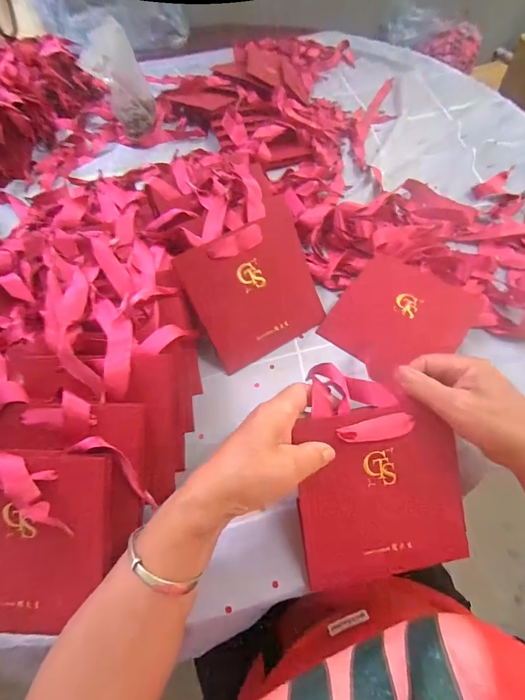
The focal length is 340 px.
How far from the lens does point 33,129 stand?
2.100ft

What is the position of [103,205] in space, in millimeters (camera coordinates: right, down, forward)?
(-216, -196, 463)

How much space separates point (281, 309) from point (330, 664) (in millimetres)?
312

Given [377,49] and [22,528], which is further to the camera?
[377,49]

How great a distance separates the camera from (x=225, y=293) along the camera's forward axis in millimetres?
367

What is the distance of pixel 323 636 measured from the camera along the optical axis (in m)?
0.301

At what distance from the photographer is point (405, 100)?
0.711 m

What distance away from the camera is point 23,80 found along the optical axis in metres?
0.692

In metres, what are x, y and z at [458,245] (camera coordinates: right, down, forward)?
(0.277, -0.148, 0.481)

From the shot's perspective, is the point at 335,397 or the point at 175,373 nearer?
the point at 335,397

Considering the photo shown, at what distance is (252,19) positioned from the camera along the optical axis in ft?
4.230

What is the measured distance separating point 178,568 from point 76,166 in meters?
0.704

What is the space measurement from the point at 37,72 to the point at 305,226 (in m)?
0.700

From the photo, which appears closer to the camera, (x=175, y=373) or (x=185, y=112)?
(x=175, y=373)

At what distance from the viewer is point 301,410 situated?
0.910 feet

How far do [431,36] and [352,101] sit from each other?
1.080 metres

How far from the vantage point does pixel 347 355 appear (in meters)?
0.391

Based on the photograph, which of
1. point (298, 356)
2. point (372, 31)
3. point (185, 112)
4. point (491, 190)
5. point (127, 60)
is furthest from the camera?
point (372, 31)

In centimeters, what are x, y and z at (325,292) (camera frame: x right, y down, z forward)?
(8.1, -7.3, 43.3)

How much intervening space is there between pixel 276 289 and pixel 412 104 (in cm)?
60.8

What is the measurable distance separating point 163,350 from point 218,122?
1.776 ft

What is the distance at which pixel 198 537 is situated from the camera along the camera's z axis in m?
0.230

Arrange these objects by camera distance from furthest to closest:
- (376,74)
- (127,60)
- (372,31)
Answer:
(372,31) > (376,74) > (127,60)
